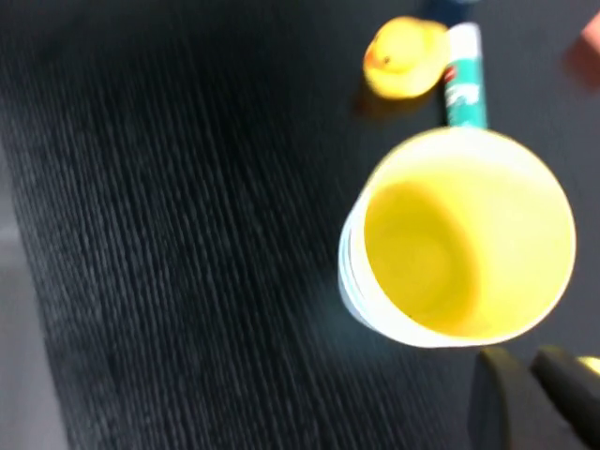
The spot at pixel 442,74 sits 0.370 meters from the camera.
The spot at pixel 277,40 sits 0.371 meters from the camera.
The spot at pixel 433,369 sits 0.323 meters from the camera.
